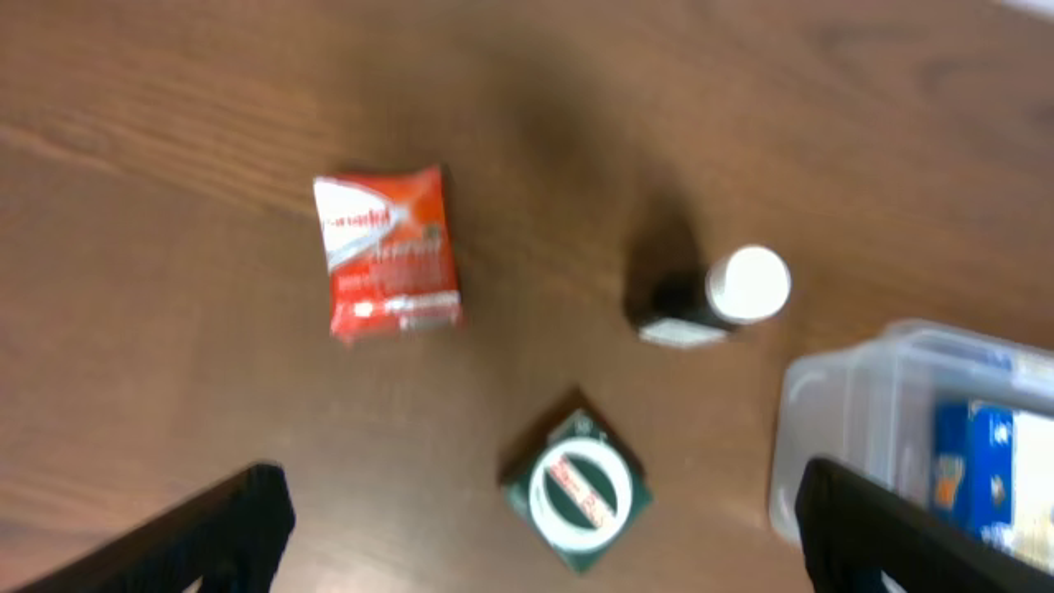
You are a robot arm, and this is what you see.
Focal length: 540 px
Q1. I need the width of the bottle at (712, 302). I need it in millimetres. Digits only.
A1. 36

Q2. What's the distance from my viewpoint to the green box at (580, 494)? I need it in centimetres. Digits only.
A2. 29.0

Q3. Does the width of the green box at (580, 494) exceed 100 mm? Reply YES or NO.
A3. NO.

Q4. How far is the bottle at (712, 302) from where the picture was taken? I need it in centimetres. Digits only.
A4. 25.2

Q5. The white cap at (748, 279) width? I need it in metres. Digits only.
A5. 0.036

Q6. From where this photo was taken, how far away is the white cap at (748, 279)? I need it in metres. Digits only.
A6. 0.237

